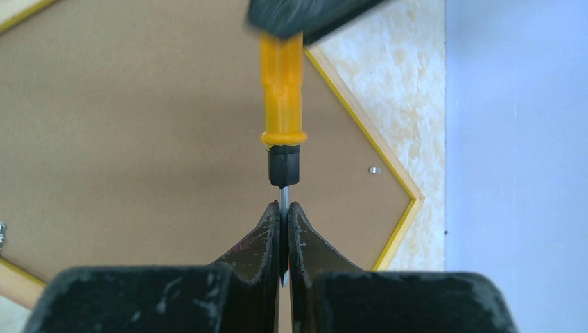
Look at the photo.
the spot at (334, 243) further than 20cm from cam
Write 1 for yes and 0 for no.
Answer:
1
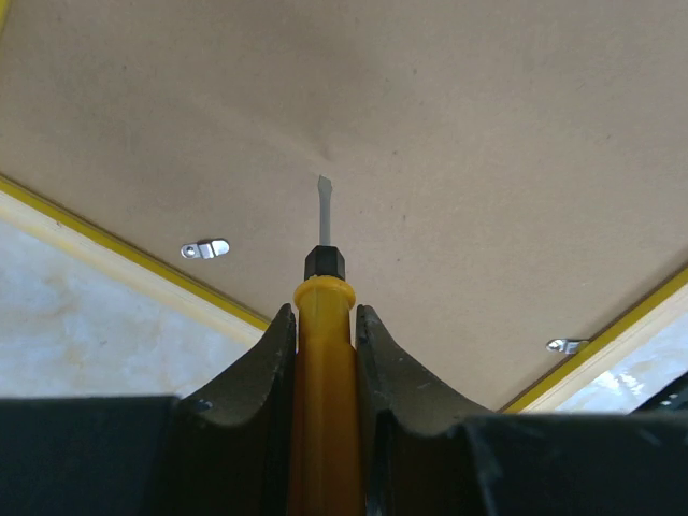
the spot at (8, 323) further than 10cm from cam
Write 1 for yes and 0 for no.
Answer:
1
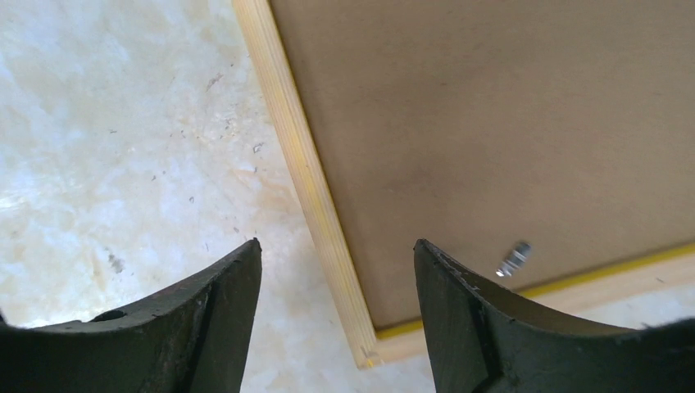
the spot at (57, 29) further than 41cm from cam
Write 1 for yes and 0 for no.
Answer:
0
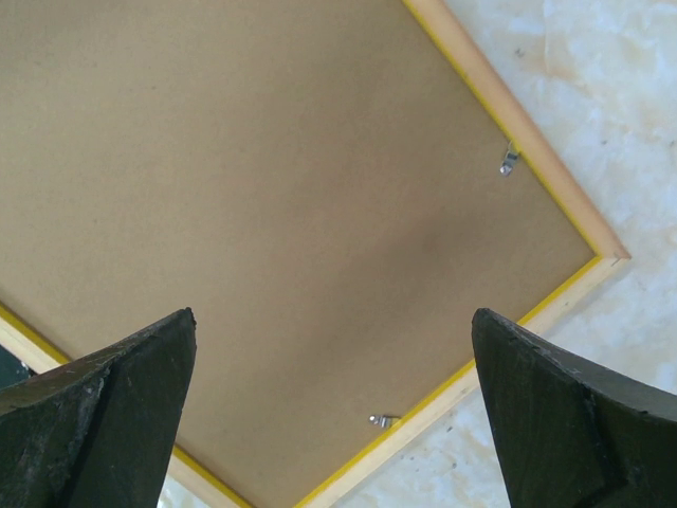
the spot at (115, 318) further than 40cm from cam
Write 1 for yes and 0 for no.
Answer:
0
